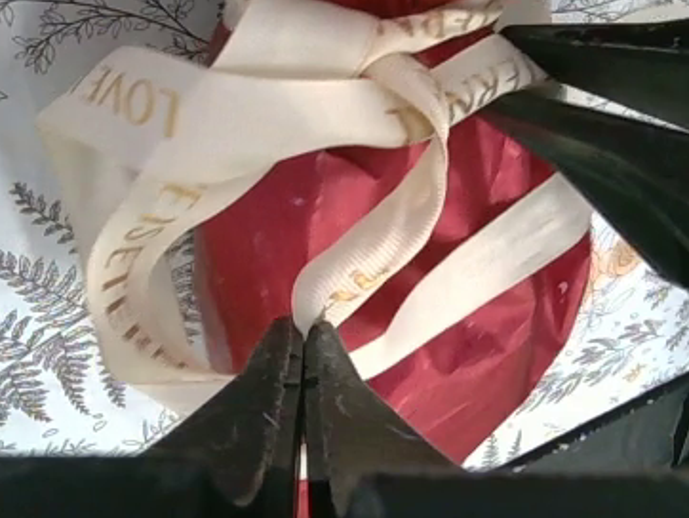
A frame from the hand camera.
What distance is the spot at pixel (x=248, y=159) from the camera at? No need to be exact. 0.15 m
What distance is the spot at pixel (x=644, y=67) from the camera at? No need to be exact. 0.18 m
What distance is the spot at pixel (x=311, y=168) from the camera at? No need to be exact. 0.17 m
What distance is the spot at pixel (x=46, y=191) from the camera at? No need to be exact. 0.21 m
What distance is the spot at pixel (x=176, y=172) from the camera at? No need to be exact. 0.15 m
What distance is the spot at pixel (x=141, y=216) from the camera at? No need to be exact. 0.16 m
